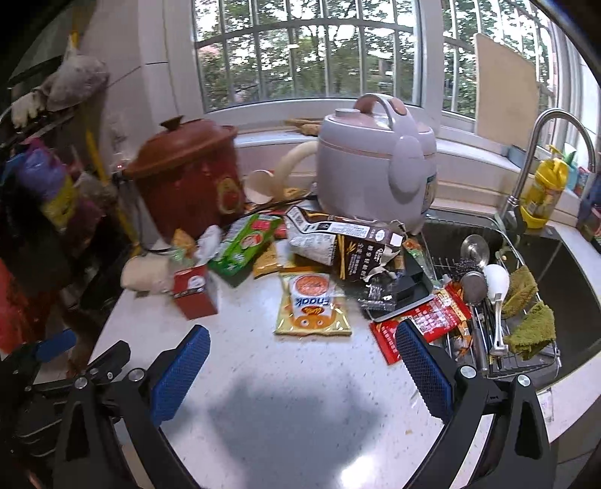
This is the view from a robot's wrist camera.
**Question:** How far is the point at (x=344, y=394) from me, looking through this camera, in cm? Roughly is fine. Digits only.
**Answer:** 22

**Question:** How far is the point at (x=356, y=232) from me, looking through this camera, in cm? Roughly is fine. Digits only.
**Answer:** 28

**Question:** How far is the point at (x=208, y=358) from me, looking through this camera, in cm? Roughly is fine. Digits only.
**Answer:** 26

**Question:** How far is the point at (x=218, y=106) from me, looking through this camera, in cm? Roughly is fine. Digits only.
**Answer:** 57

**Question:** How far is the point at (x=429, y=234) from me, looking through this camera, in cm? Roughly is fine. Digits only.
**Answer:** 44

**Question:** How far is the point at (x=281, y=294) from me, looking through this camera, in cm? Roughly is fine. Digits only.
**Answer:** 32

